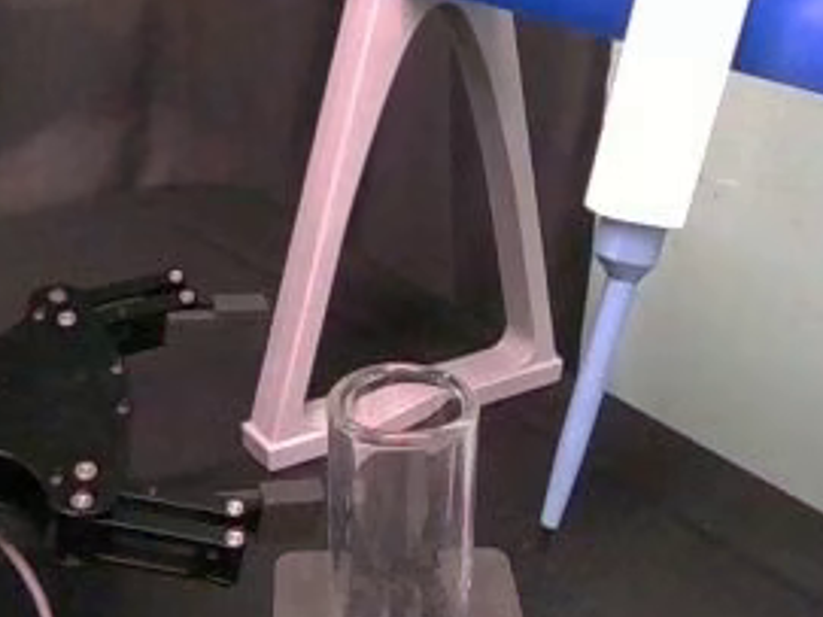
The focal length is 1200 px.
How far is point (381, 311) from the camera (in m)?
0.676
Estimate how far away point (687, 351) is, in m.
0.932
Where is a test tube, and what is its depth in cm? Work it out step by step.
Location: (381, 600)
Endpoints: (335, 598), (466, 598)
Span in the image = 466 - 335 = 131 px
Actual span ≈ 1.5 cm
Depth = focal length · actual span / span in the image = 1200 · 1.5 / 131 = 13.7 cm
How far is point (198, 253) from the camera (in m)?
0.734
